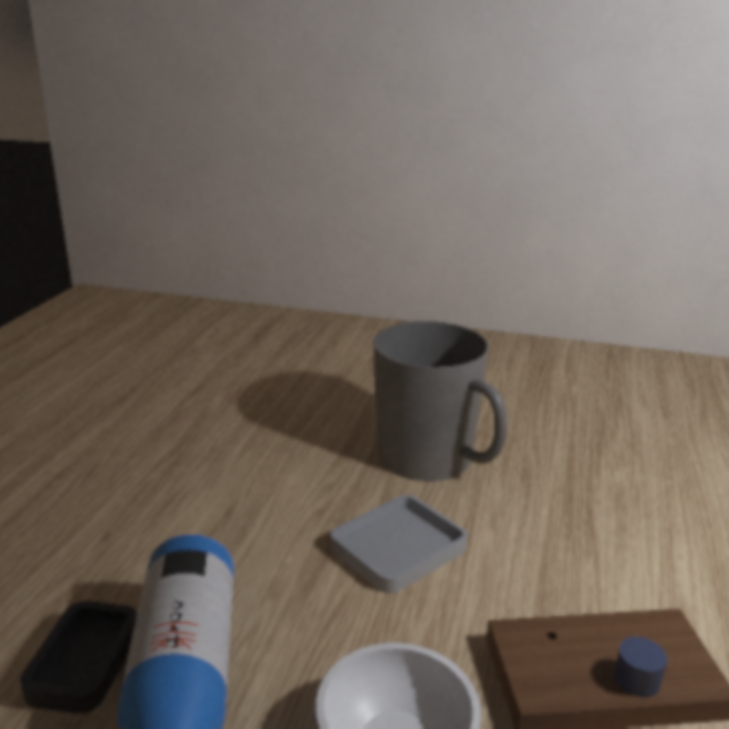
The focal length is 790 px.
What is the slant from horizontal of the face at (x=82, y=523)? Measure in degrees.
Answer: Roughly 0°
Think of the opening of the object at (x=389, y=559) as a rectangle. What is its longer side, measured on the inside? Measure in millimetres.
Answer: Roughly 75 mm
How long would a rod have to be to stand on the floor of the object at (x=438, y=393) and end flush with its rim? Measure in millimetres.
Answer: Roughly 100 mm
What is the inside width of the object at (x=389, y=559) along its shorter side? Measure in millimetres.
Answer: Roughly 62 mm
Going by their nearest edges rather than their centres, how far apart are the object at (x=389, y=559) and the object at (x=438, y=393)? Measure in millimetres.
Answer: Roughly 38 mm
